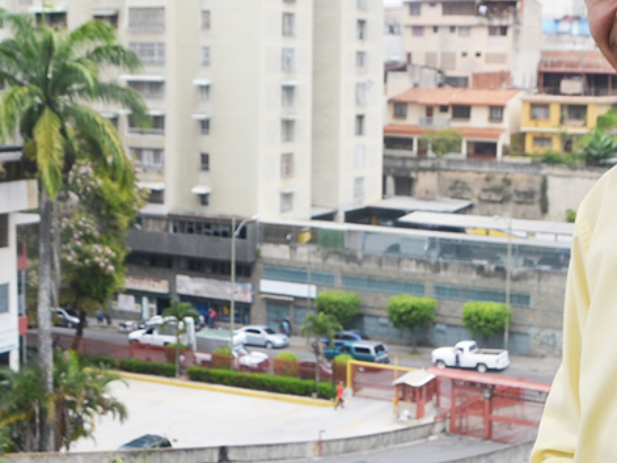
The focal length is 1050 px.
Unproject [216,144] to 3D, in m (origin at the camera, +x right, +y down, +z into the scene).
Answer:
(-1.60, -1.53, 18.50)

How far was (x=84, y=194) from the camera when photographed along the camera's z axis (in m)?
13.4

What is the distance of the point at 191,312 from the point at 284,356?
1818 millimetres

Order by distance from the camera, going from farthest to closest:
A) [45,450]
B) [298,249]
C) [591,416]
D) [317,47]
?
[317,47], [298,249], [45,450], [591,416]

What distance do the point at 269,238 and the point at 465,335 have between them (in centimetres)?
384

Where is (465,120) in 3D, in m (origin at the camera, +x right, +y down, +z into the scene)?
(3.33, -2.36, 21.86)

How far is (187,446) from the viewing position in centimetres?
1078

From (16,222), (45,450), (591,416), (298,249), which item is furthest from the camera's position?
(298,249)

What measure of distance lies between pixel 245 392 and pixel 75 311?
110 inches

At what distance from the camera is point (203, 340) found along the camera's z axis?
52.3ft

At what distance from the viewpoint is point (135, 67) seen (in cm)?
1076

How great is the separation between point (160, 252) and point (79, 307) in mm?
4050

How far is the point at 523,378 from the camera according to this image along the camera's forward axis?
45.0ft

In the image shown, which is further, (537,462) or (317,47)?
(317,47)

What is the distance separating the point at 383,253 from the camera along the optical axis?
1521 cm

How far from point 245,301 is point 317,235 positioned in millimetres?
1623

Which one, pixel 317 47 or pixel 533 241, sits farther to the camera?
pixel 317 47

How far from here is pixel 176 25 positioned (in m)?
18.5

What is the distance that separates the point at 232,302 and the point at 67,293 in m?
3.63

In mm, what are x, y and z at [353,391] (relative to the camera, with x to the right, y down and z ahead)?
(610, 2128, 14118)

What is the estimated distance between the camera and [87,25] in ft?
35.0

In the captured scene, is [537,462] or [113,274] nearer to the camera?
[537,462]

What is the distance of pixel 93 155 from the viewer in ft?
35.7
